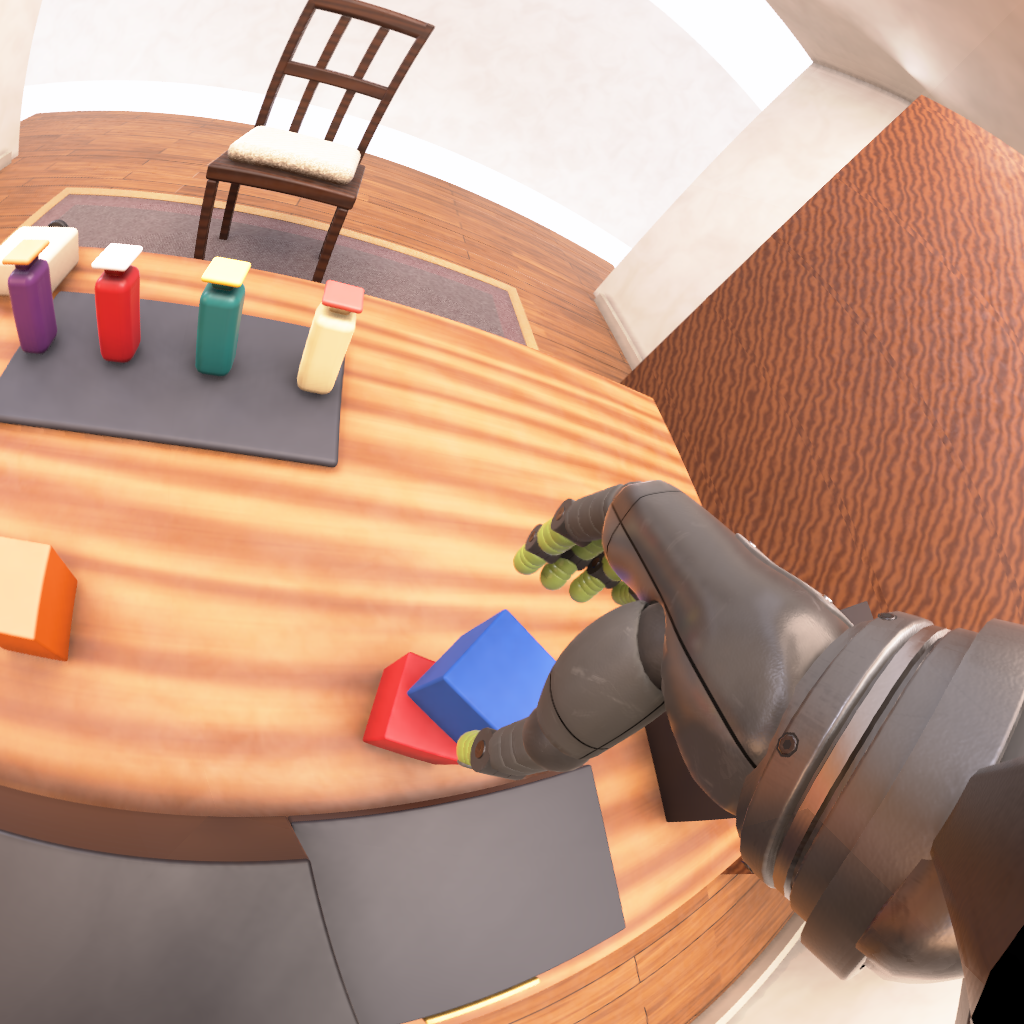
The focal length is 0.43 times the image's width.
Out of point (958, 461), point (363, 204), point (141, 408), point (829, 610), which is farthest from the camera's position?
point (363, 204)

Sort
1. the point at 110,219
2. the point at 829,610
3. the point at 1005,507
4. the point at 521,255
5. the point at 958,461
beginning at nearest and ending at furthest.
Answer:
1. the point at 829,610
2. the point at 1005,507
3. the point at 958,461
4. the point at 110,219
5. the point at 521,255

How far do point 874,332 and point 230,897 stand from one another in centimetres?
167.7

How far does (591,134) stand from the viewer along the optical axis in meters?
4.117

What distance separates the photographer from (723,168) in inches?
86.97

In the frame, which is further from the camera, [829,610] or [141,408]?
[141,408]

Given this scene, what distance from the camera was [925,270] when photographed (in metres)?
0.776

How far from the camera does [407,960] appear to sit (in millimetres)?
162

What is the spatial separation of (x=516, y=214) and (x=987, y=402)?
4157 millimetres

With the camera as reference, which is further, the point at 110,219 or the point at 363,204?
the point at 363,204

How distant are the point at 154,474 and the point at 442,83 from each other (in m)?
5.776

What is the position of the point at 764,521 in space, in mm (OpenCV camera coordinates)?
(845, 32, 1301)

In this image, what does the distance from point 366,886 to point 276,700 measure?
13.4cm

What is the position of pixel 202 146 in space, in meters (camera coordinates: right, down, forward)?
(-2.141, -2.529, 1.717)

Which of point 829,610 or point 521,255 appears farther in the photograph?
point 521,255

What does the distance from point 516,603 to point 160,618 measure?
0.294 meters

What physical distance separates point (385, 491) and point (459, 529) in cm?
7.6

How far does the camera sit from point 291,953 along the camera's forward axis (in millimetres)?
86

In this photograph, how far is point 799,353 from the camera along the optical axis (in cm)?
120.7

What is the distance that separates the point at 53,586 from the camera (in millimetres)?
154

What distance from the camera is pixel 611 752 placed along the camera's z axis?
0.359 meters

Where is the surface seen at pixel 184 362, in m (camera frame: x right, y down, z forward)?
(-0.298, -0.136, 0.305)

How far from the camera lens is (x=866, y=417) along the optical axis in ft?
3.306
